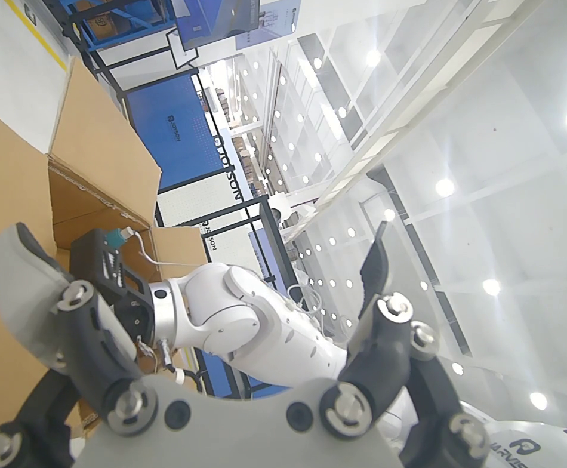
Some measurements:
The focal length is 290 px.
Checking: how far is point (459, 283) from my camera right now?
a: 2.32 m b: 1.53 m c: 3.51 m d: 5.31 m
d
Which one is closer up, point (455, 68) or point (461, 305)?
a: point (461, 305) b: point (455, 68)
b
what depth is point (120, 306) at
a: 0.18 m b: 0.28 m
b
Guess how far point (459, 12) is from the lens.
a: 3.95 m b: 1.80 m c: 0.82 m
a
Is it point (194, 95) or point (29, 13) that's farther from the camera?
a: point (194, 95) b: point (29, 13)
a
